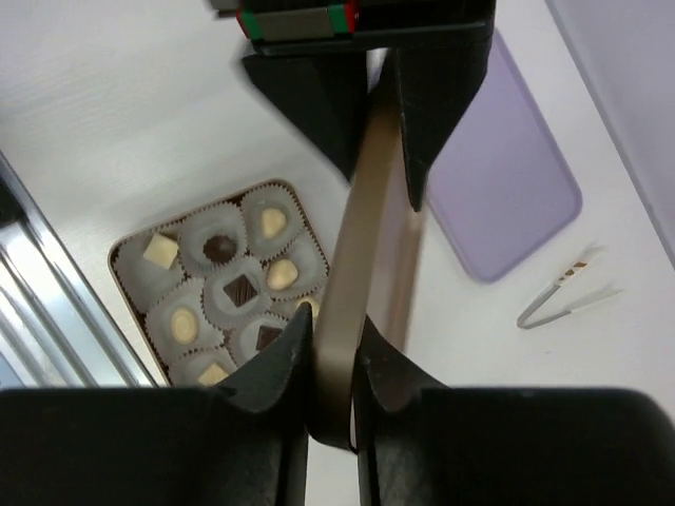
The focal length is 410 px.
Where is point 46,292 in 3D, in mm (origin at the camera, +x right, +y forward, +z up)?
(-273, 386, -36)

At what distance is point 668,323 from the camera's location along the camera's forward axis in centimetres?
62.7

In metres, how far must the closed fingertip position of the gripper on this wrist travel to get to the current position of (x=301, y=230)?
0.291

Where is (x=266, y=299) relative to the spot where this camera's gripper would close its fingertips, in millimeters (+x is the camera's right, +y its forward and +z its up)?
(-69, 273, -26)

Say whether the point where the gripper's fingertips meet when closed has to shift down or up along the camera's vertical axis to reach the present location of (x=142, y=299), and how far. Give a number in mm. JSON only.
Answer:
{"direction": "down", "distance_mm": 23}

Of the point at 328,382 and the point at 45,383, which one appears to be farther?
the point at 45,383

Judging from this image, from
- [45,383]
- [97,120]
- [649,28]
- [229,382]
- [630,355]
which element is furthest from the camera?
[630,355]

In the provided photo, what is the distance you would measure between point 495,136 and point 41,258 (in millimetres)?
541

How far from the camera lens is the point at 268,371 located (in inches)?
3.37

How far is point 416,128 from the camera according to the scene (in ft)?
0.459

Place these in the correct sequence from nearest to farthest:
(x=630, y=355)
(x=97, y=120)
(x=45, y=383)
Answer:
(x=45, y=383) → (x=97, y=120) → (x=630, y=355)

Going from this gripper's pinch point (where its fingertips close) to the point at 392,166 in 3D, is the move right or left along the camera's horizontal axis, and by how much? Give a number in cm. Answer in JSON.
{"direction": "right", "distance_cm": 2.2}

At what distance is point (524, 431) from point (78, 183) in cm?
46.1

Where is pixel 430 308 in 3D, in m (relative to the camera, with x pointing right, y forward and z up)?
(0.117, 0.506, -0.067)

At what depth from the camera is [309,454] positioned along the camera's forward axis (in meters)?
0.453

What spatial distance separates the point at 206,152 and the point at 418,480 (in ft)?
1.449

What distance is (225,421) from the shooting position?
0.137 ft

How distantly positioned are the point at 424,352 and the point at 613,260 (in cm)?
33.5

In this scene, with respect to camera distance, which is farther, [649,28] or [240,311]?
[649,28]

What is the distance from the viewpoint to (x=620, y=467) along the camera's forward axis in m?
0.030

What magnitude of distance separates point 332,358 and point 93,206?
0.390m

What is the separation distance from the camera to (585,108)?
1.963ft

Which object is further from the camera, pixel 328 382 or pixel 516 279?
pixel 516 279

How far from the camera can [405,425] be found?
0.045 m

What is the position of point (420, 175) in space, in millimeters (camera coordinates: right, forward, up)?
(33, 163, 31)

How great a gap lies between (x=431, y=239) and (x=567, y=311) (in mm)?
232

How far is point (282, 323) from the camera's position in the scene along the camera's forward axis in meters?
0.427
